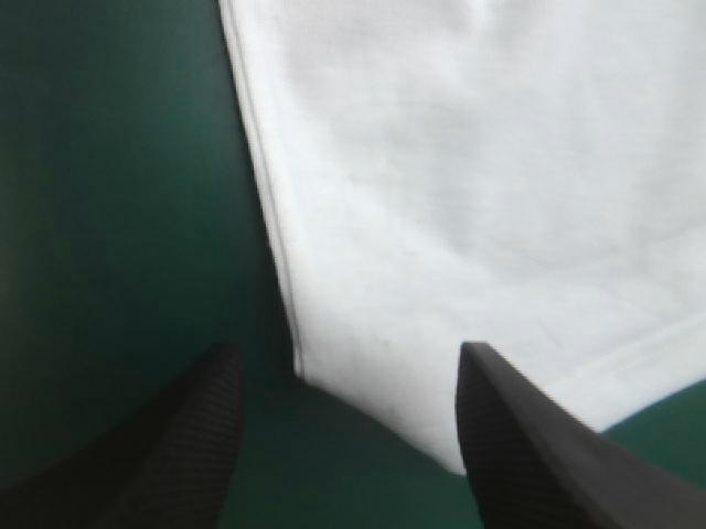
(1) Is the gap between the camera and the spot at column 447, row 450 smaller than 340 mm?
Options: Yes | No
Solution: Yes
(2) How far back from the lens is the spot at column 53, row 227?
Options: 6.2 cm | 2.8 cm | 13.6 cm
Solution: 13.6 cm
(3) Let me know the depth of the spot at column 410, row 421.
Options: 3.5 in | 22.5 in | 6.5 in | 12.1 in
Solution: 6.5 in
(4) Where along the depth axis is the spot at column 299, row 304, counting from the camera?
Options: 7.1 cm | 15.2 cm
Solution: 15.2 cm
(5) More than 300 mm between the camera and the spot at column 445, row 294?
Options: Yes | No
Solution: No
